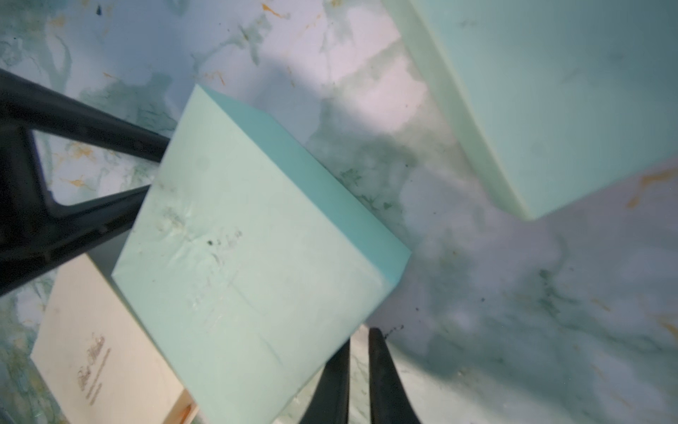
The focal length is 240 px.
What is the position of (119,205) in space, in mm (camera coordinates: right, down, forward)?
(-105, -1, 107)

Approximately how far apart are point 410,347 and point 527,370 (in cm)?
4.2

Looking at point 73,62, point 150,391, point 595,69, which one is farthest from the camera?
point 73,62

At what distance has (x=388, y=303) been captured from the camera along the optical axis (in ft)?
0.335

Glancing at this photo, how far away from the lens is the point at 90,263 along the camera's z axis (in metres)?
0.113

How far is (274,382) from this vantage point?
0.267 ft

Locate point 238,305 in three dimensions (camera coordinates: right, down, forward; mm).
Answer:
(-42, 34, 87)

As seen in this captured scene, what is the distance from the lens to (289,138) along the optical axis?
0.349 ft

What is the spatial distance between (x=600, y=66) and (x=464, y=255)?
0.206 feet

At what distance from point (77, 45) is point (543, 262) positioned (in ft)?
0.944

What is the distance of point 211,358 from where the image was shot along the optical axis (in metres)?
0.092

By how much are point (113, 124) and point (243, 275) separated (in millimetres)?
81

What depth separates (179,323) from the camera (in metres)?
0.096

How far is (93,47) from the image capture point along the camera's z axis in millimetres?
153

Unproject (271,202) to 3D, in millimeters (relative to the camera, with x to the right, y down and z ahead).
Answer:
(-28, -2, 81)

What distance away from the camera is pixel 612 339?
0.262ft

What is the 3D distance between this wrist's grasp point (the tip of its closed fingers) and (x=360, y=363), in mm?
21

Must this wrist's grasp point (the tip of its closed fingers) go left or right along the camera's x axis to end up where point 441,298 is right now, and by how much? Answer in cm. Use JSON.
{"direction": "right", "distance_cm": 3.5}

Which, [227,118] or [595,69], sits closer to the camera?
[595,69]

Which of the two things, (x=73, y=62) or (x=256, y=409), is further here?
(x=73, y=62)

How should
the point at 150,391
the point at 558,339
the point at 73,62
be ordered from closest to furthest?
1. the point at 558,339
2. the point at 150,391
3. the point at 73,62

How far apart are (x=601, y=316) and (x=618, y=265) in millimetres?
17

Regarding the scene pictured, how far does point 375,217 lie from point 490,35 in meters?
0.066

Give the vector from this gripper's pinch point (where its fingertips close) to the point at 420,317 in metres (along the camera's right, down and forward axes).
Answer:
(0.028, -0.008, 0.003)

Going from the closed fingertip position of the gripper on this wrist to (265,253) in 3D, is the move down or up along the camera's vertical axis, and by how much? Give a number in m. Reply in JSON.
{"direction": "up", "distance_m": 0.036}

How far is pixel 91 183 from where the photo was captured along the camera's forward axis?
162mm
